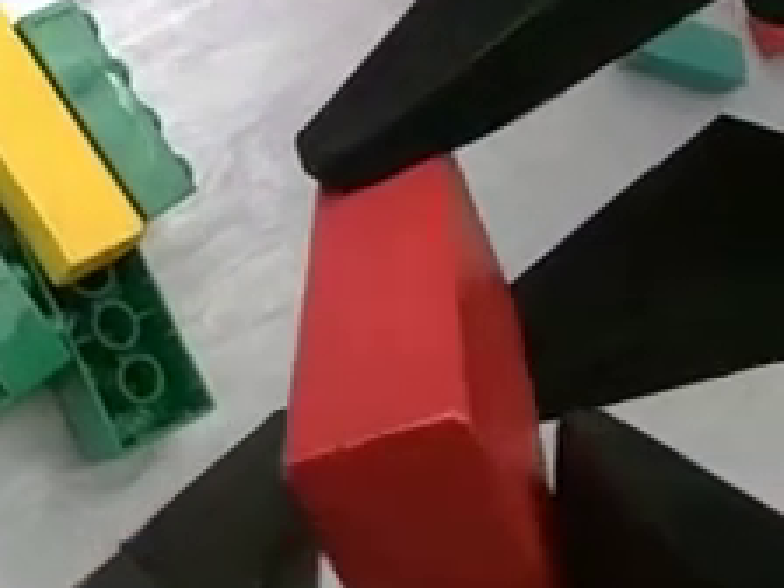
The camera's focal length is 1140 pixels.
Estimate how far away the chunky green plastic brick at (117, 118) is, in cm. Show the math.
Physical span ≈ 6.1 cm
Endpoints: (46, 12), (173, 201)
Span in the image = √((173 − 46)² + (201 − 12)²) = 228 px
Depth = focal length × physical span ÷ span in the image = 1140 × 6.1 ÷ 228 = 30.5 cm
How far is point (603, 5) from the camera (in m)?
0.117
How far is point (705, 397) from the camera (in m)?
0.466
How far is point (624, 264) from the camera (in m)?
0.150
